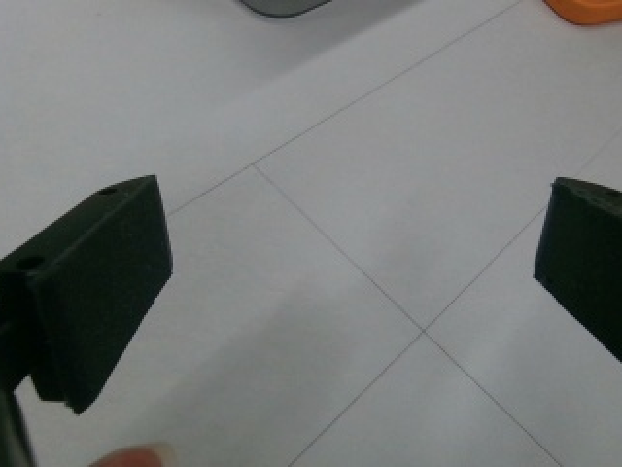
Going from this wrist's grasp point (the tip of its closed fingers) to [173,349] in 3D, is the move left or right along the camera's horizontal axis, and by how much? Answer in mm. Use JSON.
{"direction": "left", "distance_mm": 51}

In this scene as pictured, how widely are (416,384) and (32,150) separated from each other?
170 mm

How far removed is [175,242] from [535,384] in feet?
0.428

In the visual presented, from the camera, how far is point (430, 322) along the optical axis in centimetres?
14.2

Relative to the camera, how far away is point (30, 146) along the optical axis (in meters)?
0.172

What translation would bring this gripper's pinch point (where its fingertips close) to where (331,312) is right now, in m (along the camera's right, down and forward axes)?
(-0.001, 0.031, 0.035)

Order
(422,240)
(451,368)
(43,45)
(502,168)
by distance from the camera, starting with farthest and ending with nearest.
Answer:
(43,45)
(502,168)
(422,240)
(451,368)

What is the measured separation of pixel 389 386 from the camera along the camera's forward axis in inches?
5.12

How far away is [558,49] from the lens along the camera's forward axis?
0.744 ft

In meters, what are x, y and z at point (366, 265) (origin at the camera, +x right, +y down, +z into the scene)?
(0.020, 0.012, 0.152)

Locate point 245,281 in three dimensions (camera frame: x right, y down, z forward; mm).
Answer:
(-22, 16, 147)

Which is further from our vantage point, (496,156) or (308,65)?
(308,65)

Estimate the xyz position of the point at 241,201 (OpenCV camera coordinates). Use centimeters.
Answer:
(-2.6, -1.2, 16.4)

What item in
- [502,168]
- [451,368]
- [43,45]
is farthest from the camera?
[43,45]

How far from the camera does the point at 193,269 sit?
14.8 cm

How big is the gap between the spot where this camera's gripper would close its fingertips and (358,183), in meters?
0.067

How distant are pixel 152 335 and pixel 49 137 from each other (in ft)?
0.328

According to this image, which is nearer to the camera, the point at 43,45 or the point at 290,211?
the point at 290,211

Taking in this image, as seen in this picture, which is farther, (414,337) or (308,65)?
(308,65)

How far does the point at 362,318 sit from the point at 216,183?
0.077 m

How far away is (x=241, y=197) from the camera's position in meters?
0.165

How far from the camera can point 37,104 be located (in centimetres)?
18.5

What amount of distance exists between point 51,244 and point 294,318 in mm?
86

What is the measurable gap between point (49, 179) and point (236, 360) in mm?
103

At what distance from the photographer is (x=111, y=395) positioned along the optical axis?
125mm

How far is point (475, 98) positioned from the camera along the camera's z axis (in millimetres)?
202

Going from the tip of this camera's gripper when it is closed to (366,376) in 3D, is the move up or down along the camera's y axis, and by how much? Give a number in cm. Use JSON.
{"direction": "down", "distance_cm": 4.9}
